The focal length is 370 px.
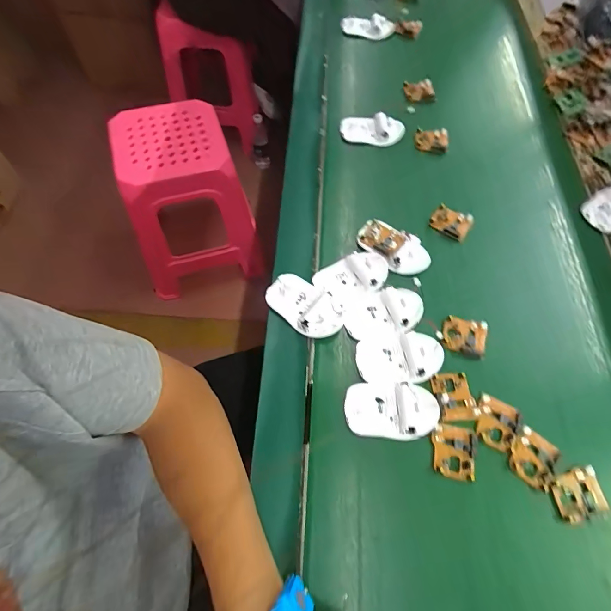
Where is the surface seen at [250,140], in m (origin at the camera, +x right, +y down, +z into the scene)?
(-0.234, -0.705, 1.576)

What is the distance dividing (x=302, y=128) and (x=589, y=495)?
60.0 cm

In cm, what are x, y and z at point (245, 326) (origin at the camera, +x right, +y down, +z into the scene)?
(-21.5, 7.3, 131.9)

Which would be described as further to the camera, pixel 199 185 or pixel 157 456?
pixel 199 185

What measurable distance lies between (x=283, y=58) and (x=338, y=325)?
1265 mm

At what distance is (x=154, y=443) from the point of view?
33.8 centimetres

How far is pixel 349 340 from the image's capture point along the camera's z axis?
0.438 metres

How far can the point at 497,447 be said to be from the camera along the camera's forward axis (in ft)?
1.276

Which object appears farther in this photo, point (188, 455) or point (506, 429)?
point (506, 429)

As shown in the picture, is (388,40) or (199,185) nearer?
(388,40)

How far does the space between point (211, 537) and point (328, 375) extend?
0.201 meters

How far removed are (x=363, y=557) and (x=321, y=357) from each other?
20.5cm

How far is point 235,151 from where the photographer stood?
1.639m

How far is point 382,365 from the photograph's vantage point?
422 mm

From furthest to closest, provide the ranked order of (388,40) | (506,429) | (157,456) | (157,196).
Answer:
(157,196), (388,40), (506,429), (157,456)

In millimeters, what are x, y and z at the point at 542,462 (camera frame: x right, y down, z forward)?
(244, 162, 381)

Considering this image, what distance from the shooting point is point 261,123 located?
1.503 m

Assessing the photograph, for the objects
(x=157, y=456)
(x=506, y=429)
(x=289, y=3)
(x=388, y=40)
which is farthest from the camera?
(x=289, y=3)

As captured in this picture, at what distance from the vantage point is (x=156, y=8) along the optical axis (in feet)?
4.318

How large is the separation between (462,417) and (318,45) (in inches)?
29.51

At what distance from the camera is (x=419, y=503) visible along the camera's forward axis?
39.2 cm

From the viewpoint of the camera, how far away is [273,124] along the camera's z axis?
61.24 inches

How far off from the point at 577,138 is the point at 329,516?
69.4 centimetres
